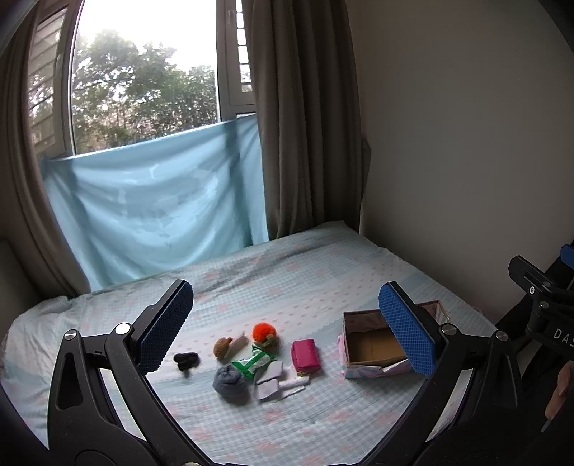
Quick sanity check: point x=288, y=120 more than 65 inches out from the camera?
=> nope
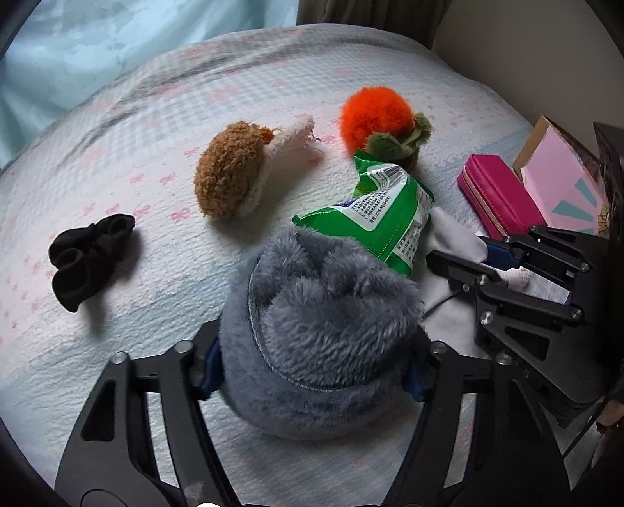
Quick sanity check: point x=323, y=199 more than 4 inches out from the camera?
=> yep
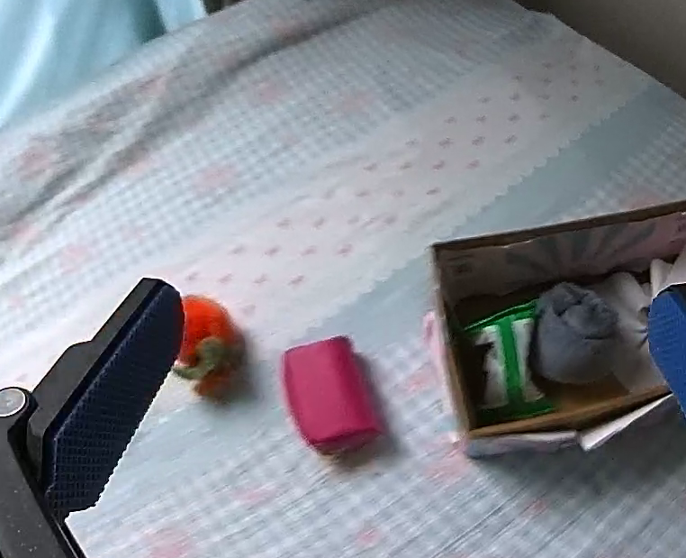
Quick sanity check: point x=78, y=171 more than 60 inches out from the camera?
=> nope
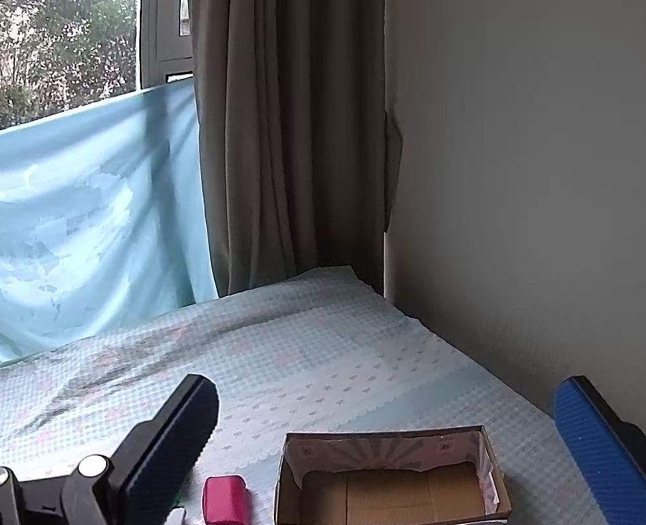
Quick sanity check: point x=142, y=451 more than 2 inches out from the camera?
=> yep
